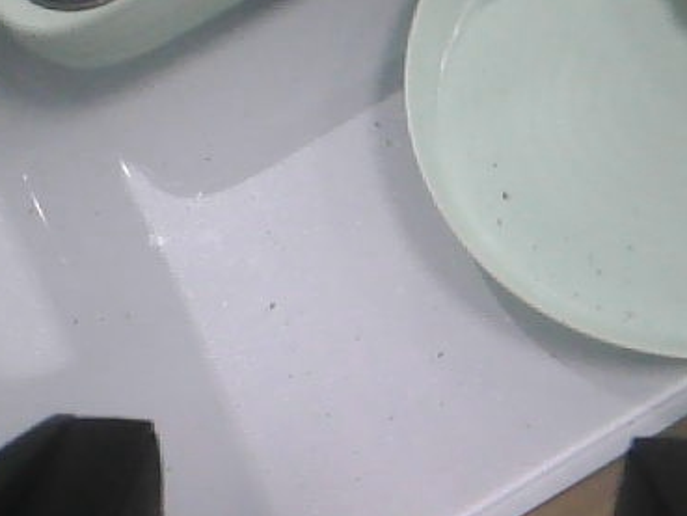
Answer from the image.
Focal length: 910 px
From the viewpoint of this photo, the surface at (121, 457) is 3.9in away.
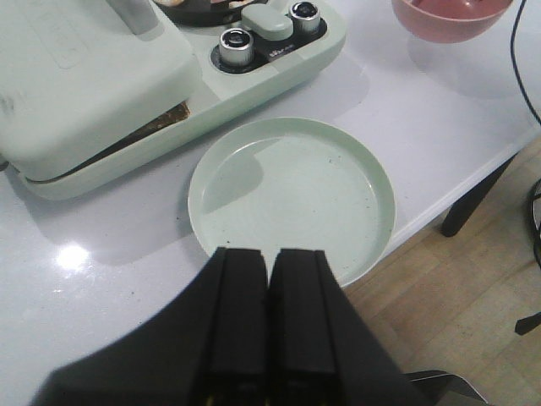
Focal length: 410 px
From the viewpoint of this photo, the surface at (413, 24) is 17.8in away.
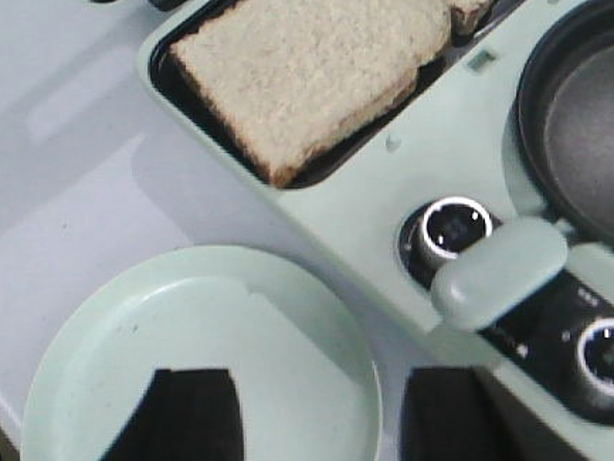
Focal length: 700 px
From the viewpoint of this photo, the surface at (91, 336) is 15.4in away.
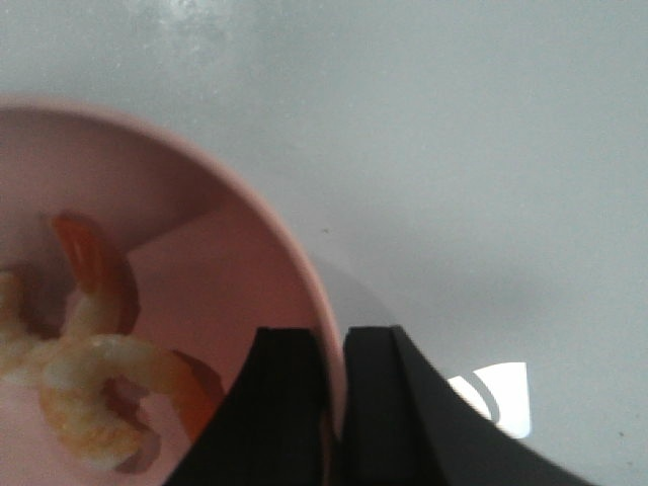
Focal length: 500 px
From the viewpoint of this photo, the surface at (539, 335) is 6.3in away.
